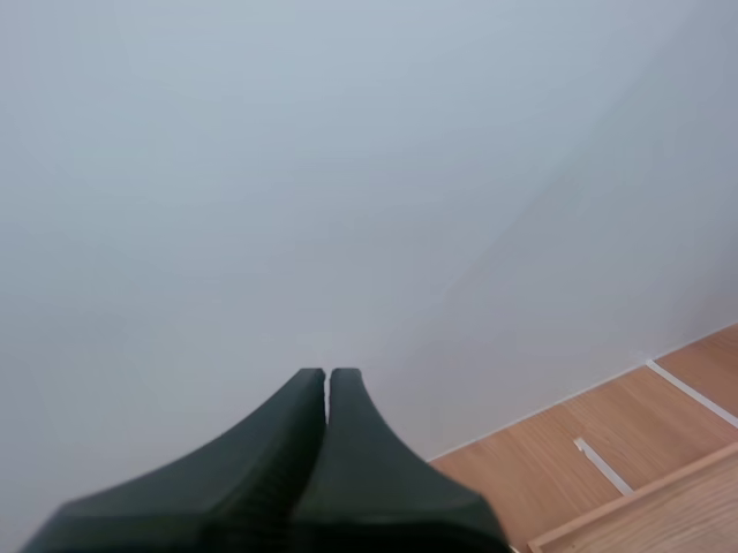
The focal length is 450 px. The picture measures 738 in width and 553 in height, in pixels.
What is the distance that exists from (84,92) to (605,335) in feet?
1.919

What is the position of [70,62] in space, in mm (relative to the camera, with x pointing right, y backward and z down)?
(-189, -274, -132)

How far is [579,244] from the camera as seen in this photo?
1.571ft

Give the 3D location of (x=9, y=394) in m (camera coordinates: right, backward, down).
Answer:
(-0.297, -0.359, 0.097)

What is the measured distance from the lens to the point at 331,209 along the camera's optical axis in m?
0.374

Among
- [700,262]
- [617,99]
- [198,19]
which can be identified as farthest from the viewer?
[700,262]

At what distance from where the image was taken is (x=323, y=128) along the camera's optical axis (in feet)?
1.118

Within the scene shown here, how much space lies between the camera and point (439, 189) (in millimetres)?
396

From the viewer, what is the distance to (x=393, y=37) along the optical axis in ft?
1.069

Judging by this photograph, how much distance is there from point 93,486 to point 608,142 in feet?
1.955

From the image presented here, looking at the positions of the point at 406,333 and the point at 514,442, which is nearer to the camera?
the point at 406,333

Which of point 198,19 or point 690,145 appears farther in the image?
point 690,145

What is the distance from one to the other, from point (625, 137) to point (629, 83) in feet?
0.166

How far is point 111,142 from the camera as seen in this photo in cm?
30.1

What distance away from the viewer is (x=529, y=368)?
1.791ft

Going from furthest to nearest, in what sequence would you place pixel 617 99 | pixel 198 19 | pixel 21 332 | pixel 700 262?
pixel 700 262 > pixel 617 99 > pixel 21 332 > pixel 198 19

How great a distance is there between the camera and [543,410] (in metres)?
0.591

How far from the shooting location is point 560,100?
39.2 cm

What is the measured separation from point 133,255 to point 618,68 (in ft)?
1.438

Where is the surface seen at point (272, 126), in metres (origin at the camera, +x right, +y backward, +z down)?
(-0.077, -0.328, -0.110)

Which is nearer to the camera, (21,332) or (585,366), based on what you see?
(21,332)

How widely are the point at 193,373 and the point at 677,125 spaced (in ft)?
1.729

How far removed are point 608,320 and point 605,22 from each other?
337 millimetres
